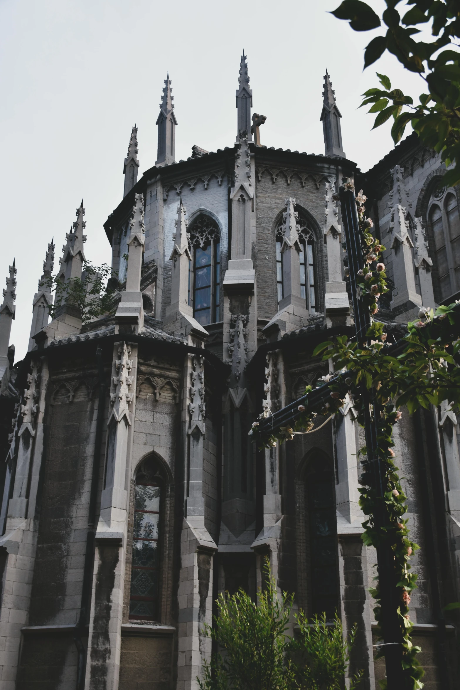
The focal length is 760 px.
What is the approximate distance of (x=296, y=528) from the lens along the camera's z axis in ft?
57.7

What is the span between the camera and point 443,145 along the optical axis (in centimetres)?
568

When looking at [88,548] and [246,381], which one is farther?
[246,381]

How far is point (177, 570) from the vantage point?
56.1 ft

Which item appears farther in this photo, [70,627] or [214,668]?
[70,627]

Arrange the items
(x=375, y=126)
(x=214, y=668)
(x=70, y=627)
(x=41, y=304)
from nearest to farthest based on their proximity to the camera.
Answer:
(x=375, y=126) → (x=214, y=668) → (x=70, y=627) → (x=41, y=304)

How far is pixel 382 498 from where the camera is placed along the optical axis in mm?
7488

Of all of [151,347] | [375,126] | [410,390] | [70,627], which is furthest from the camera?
[151,347]

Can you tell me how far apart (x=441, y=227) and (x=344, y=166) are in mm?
4361

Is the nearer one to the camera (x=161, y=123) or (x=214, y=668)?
(x=214, y=668)

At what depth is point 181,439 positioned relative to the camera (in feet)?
60.2

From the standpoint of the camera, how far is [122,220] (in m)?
29.2

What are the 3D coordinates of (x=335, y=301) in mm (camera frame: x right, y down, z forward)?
(2645, -1091, 19047)

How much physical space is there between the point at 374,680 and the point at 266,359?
780 cm

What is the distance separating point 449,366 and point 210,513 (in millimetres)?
10141

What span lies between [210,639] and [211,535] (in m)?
2.67

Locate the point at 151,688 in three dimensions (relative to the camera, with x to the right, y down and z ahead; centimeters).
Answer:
(-162, 713, 1579)

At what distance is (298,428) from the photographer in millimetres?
9391

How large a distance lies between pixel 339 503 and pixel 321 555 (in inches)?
68.6

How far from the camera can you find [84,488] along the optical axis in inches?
691

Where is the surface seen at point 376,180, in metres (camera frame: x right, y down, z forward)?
(5.36, -6.00, 27.80)

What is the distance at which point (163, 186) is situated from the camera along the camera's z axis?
1075 inches

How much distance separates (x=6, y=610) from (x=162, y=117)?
18.9m
